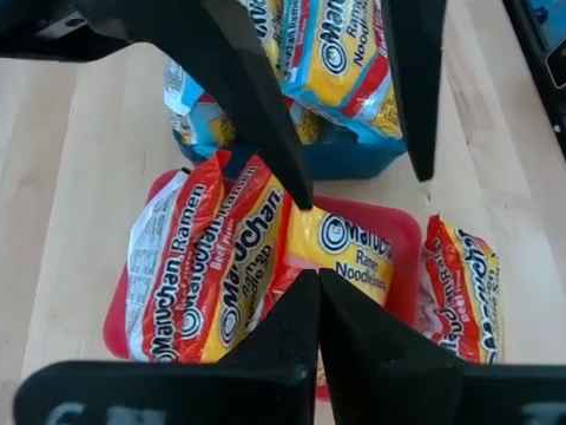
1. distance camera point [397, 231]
The picture puts point [397, 231] at a depth of 0.27 meters.
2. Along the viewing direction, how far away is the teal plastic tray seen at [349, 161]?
The scene depth at the teal plastic tray seen at [349, 161] is 0.31 meters.
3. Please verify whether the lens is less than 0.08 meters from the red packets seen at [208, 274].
No.
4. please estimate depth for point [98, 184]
In this image, the depth of point [98, 184] is roughly 0.33 meters.
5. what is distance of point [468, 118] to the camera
The distance between the camera and point [468, 118] comes out to 0.38 meters.
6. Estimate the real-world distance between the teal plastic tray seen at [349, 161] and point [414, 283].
Point [414, 283] lies at a distance from the teal plastic tray seen at [349, 161] of about 0.11 meters.
